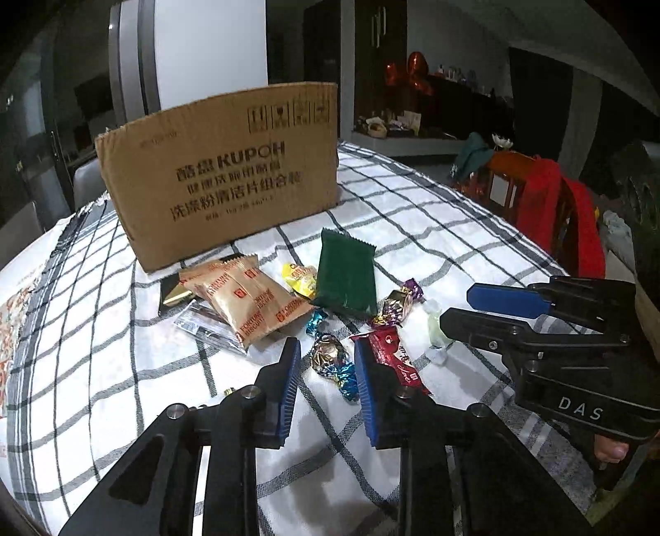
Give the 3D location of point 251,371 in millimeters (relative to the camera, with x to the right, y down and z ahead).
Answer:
(-49, 59, 152)

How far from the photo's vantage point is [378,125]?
6.553 feet

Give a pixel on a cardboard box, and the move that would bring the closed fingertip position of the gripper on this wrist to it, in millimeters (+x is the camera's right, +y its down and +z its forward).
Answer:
(223, 182), offset (-94, -125, 76)

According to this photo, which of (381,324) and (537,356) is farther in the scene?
(381,324)

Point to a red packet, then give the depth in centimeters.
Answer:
[396, 357], 14.0 centimeters

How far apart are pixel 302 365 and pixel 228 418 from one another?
0.093 m

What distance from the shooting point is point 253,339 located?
5.45 inches

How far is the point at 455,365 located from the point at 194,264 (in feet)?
0.813

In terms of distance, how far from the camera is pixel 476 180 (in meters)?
0.464

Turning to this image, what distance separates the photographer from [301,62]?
247.0 centimetres

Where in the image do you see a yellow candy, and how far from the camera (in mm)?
(301, 278), 189 mm

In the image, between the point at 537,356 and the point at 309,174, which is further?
the point at 309,174

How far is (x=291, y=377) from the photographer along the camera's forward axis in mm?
91

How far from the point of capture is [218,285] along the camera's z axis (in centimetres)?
15.1

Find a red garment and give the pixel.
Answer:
[553,215]

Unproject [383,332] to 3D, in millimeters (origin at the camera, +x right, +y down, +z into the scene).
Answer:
(35, 32, 154)

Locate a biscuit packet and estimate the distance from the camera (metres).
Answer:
(248, 297), 0.151 metres

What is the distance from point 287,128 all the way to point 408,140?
2.485 meters

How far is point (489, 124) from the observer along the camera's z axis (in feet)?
8.693

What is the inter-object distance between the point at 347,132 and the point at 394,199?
2538 mm

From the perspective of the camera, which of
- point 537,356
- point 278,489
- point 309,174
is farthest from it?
point 309,174

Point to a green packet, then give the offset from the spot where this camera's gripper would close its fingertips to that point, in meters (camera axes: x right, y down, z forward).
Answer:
[347, 272], offset (0.016, -0.041, 0.065)

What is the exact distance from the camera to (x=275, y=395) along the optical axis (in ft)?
0.261
